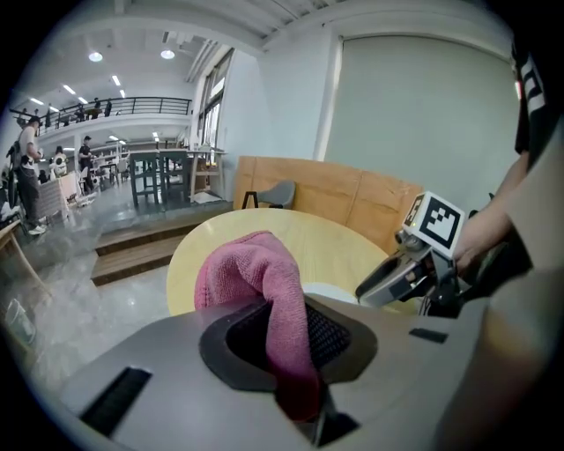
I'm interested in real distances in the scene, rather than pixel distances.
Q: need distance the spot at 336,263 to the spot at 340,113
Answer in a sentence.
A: The real-world distance between the spot at 336,263 and the spot at 340,113 is approximately 54.7 inches.
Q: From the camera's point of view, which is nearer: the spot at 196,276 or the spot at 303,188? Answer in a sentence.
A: Looking at the spot at 196,276 and the spot at 303,188, the camera sits closer to the spot at 196,276.
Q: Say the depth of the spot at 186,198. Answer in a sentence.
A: From the look of it, the spot at 186,198 is 71.8 inches from the camera.
